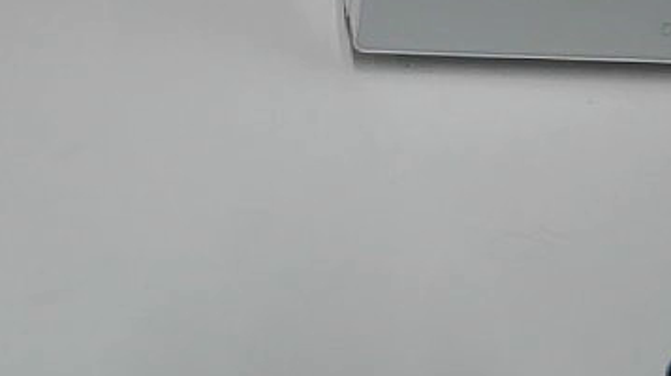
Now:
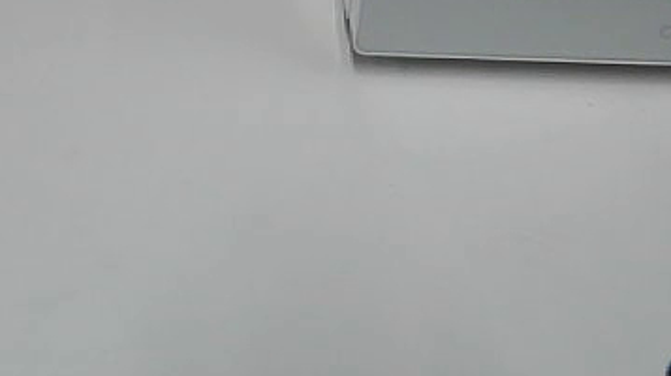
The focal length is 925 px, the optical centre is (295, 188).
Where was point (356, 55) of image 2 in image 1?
[356, 52]
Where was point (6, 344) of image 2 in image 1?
[5, 343]
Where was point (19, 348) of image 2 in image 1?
[19, 347]
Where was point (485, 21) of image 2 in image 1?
[485, 19]
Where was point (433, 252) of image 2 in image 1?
[432, 251]
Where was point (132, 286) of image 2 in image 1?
[131, 285]
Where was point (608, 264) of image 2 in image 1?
[608, 262]
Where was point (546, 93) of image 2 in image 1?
[546, 90]
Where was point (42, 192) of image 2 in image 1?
[41, 191]
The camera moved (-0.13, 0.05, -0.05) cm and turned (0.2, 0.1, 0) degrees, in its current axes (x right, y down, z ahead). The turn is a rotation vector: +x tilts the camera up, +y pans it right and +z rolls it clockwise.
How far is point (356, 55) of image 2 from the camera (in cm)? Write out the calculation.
Match in image 1: (356, 52)
Lens distortion: small
Corrected for the turn = (356, 52) rotated by (-0.2, -0.1, 0) degrees = (354, 55)
Disparity in x = 354 - 356 = -2 px, too small to triangulate
Depth by eye ≈ 54.3 cm
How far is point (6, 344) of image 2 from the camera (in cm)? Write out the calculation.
Match in image 1: (5, 343)
Lens distortion: small
Corrected for the turn = (5, 343) rotated by (-0.2, -0.1, 0) degrees = (3, 346)
Disparity in x = 3 - 6 = -3 px, too small to triangulate
Depth by eye ≈ 40.3 cm
